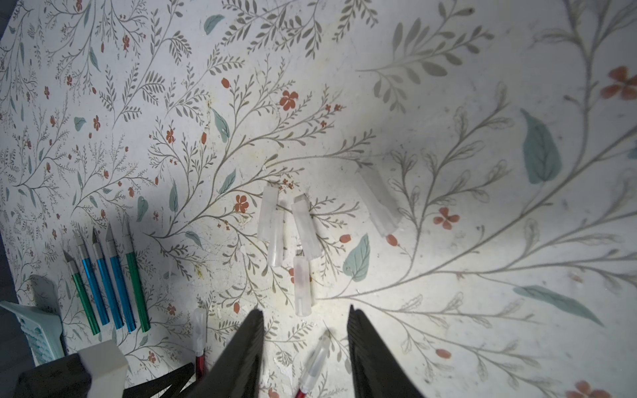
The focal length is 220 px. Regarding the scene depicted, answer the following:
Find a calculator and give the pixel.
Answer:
(37, 331)

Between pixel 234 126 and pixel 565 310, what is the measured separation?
23.4cm

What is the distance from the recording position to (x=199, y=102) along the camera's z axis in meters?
0.203

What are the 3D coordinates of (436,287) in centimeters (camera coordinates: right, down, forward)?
(7.8, 5.3, 13.6)

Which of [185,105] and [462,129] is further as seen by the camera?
[185,105]

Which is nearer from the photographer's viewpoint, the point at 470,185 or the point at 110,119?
the point at 470,185

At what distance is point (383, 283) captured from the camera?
0.150 m

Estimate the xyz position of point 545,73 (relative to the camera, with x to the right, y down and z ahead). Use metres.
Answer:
(0.113, -0.054, 0.106)

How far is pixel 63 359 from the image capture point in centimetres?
14.4

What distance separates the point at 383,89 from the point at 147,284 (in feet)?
1.046

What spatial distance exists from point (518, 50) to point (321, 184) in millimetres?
122

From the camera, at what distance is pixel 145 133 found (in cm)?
24.1

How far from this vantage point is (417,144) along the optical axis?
0.435ft

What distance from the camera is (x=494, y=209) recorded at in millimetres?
120

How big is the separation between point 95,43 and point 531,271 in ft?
1.467

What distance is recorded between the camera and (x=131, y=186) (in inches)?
10.36

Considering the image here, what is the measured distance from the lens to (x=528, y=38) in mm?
107

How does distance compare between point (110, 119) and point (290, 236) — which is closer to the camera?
point (290, 236)
